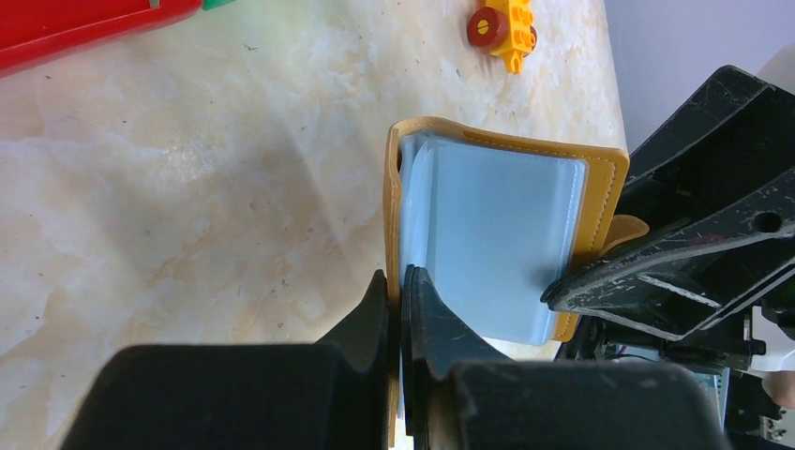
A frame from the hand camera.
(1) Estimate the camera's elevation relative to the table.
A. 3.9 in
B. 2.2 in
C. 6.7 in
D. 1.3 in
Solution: C.
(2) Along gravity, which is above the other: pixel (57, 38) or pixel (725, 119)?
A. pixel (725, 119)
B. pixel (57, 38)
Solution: A.
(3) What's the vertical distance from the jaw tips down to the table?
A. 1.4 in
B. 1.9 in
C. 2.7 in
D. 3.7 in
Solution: C.
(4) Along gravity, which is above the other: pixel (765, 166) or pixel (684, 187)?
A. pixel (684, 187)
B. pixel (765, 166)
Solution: B.
